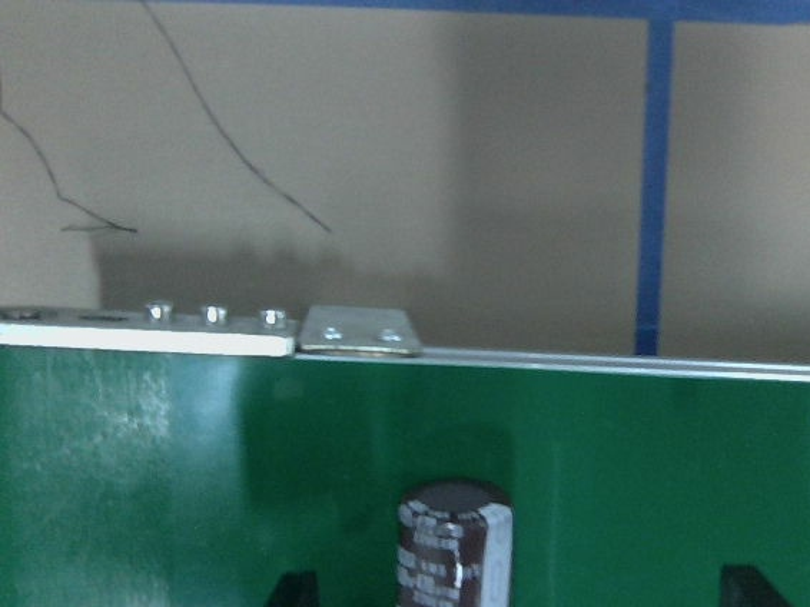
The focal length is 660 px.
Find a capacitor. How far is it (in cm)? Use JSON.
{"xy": [455, 521], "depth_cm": 17.6}
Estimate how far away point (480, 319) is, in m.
0.251
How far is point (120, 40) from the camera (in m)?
0.215
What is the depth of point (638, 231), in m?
0.254
